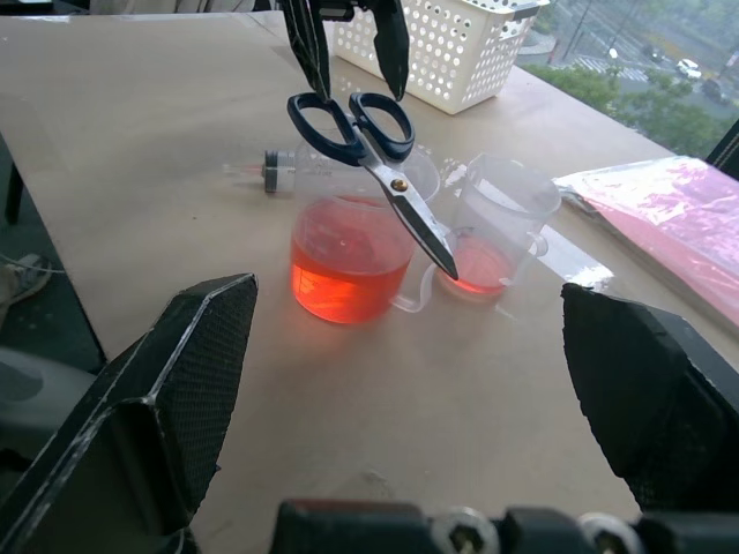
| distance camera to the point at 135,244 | 32.9 centimeters |
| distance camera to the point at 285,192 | 39.4 centimeters |
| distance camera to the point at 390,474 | 24.4 centimeters |
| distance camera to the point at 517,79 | 72.3 centimeters |
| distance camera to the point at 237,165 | 41.6 centimeters |
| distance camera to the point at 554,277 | 39.7 centimeters |
